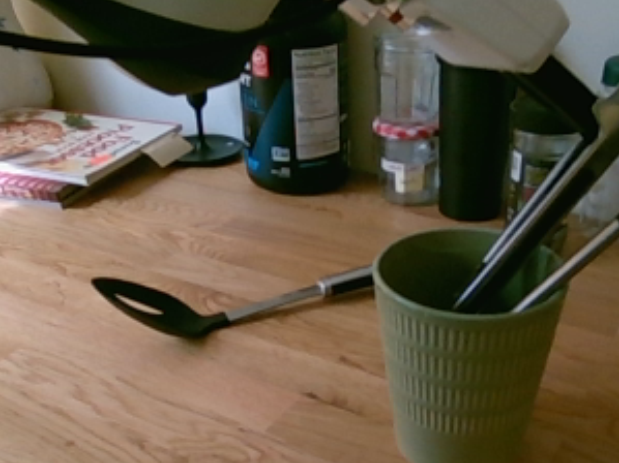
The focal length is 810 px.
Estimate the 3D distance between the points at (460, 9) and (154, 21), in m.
0.151
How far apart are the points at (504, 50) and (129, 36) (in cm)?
18.5
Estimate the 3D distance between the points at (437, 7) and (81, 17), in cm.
17.2
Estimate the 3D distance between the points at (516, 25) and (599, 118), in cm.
13.6
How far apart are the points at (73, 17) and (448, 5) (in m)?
0.180
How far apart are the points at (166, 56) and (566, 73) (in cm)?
25.3
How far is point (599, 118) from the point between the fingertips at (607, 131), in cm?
1.7
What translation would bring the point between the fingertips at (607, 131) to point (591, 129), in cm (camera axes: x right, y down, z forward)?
-1.4, 0.1, -1.1
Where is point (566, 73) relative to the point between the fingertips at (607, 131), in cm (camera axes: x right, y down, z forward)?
-3.5, -2.9, -3.2
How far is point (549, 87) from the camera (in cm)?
50.8
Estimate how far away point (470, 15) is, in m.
0.411
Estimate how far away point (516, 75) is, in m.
0.501
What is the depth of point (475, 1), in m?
0.409
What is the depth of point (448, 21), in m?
0.414
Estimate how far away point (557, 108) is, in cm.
51.5
